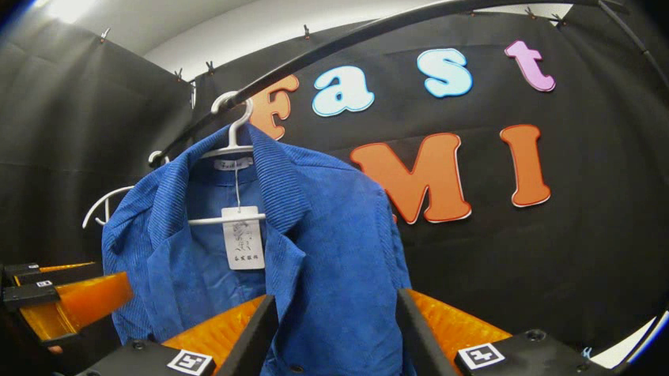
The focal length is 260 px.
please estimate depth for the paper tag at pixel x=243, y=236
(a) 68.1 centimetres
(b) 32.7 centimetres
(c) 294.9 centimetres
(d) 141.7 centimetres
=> (b)
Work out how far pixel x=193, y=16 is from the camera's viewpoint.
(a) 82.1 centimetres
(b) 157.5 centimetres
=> (b)
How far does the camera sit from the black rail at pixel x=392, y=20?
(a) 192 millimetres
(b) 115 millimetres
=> (a)
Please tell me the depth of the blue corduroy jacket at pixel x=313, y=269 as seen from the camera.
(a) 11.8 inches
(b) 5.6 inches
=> (a)
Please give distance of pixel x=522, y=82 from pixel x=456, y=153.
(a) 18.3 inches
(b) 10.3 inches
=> (a)
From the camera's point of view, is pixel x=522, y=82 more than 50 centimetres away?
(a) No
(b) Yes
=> (b)
